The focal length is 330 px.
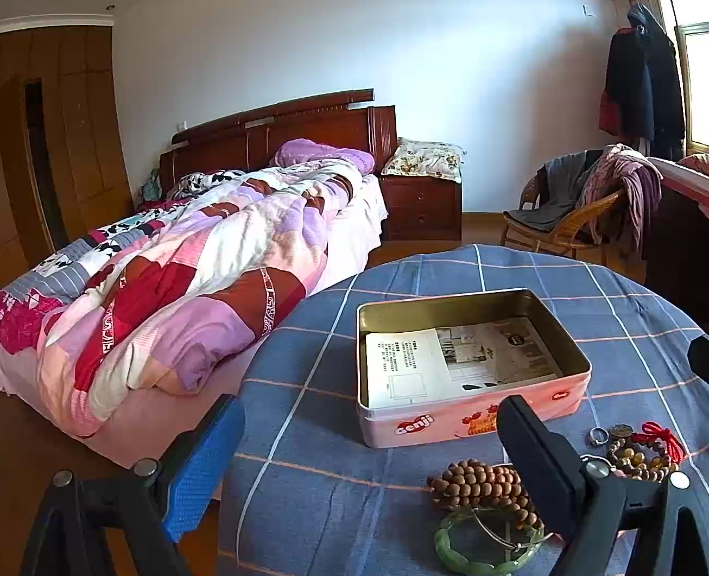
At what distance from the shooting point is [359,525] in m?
0.177

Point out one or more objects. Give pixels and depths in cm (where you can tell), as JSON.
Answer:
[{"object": "round table", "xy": [311, 354], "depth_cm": 34.9}, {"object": "green bangle", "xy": [480, 554]}]

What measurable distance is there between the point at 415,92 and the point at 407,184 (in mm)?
748

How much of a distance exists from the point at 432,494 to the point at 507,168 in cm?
250.5

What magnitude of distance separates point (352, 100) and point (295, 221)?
1643 millimetres

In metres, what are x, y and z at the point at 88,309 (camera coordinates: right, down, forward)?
(-0.716, 0.045, 0.685)

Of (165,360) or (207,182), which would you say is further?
(207,182)

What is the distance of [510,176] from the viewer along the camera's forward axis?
2219 millimetres

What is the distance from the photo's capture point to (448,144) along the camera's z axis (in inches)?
83.20

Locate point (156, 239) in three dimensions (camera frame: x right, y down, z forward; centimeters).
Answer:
(-62.7, -16.1, 91.9)

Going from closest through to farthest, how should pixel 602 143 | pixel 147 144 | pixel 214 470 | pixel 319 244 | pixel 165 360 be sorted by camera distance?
pixel 214 470, pixel 165 360, pixel 319 244, pixel 602 143, pixel 147 144

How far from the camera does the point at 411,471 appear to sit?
0.219m

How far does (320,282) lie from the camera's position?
895 mm

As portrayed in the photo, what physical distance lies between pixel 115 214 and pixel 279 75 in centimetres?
205.2

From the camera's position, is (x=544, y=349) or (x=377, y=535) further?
(x=544, y=349)

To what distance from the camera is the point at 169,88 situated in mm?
2301

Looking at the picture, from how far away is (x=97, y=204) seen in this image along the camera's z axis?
2398 mm

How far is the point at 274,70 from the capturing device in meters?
2.150
